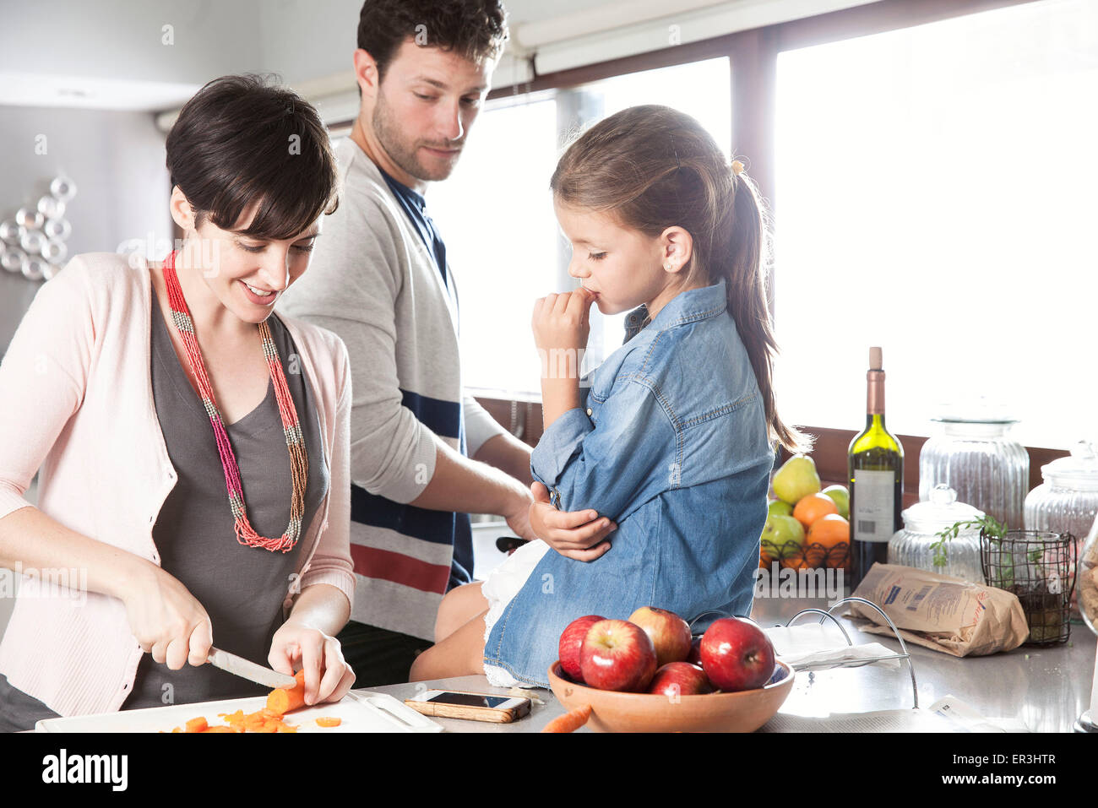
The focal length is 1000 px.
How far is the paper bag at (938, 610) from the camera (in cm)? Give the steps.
Edge pixels: (853, 593), (1028, 636)
Real size ≈ 26.3 cm
Size in the image = sqrt((1028 - 853)^2 + (636 - 593)^2) = 180 px
Depth = focal length * real size / size in the image = 1000 * 26.3 / 180 = 146.1 cm
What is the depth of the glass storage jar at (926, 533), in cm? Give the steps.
Edge pixels: (940, 483), (940, 573)
Real size ≈ 15.1 cm
Size in the image = 573 - 483 = 90 px
Depth = focal length * real size / size in the image = 1000 * 15.1 / 90 = 167.8 cm
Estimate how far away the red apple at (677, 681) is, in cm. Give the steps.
Edge pixels: (648, 692), (712, 687)
Real size ≈ 5.5 cm
Size in the image = sqrt((712 - 648)^2 + (692 - 687)^2) = 64 px
Depth = focal length * real size / size in the image = 1000 * 5.5 / 64 = 85.9 cm
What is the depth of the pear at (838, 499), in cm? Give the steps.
Edge pixels: (824, 488), (848, 518)
Real size ≈ 7.7 cm
Size in the image = sqrt((848 - 824)^2 + (518 - 488)^2) = 38 px
Depth = focal length * real size / size in the image = 1000 * 7.7 / 38 = 202.6 cm
